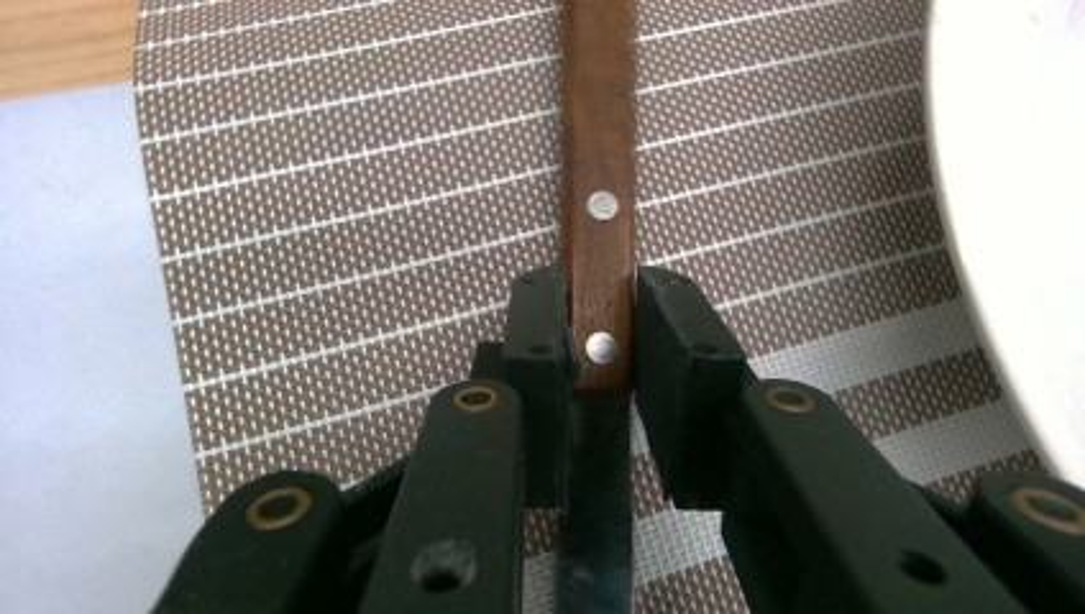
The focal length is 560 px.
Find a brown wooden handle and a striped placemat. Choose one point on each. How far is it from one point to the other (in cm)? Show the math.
Brown wooden handle: at (597, 78), depth ≈ 10.5 cm
Striped placemat: at (349, 121), depth ≈ 12.1 cm
Gap in the image plane ≈ 5.3 cm
Depth gap = 12.1 − 10.5 = 1.6 cm
Straight-line distance = √(gap in the image plane² + depth gap²) = √(5.3² + 1.6²) = 5.5 cm
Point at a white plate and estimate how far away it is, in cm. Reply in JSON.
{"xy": [1006, 44], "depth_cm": 10.2}
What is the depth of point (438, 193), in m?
0.119
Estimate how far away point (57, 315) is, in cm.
10.7
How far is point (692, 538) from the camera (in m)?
0.108
